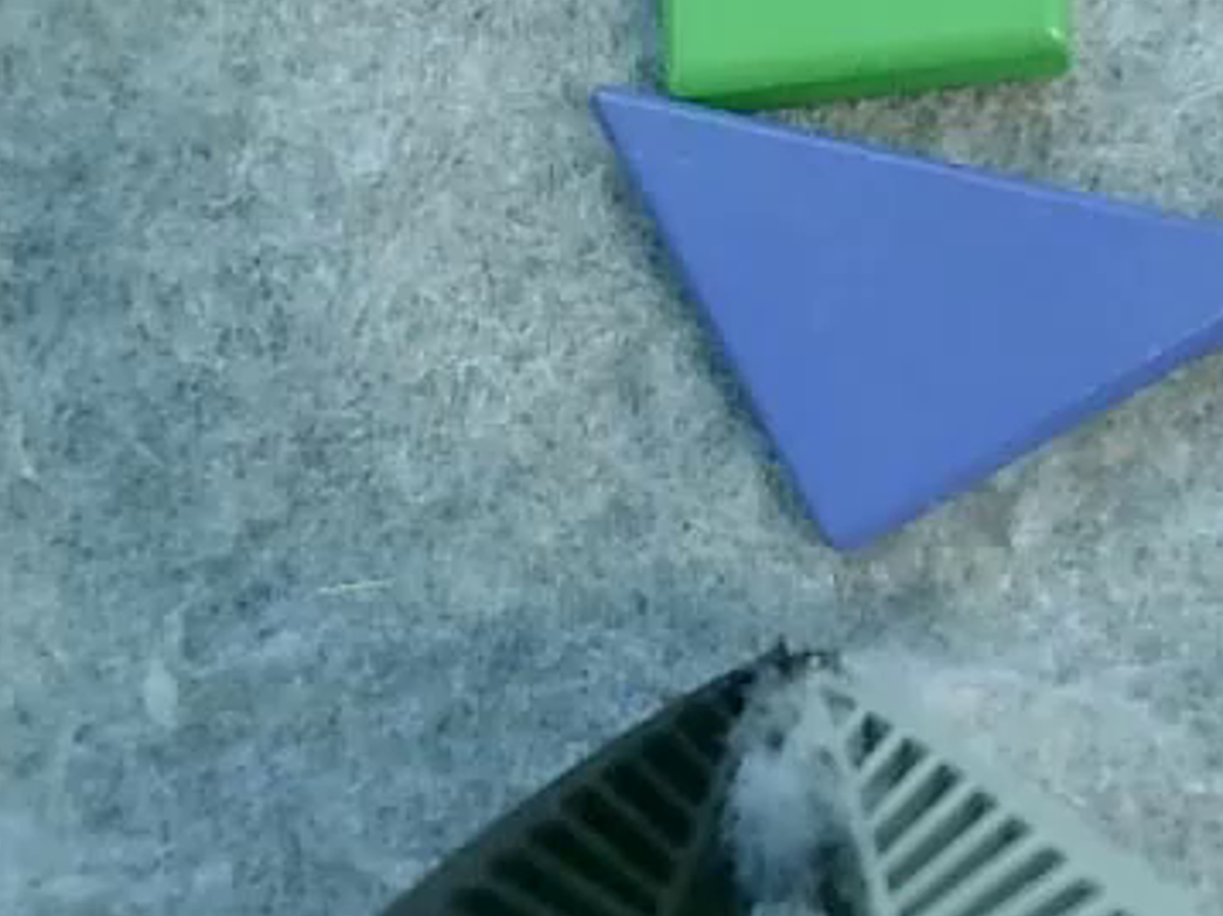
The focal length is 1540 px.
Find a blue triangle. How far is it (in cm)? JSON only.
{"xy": [920, 319], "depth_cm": 12.7}
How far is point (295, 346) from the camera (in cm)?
14.7
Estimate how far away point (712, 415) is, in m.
0.14
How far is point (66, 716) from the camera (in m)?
0.15
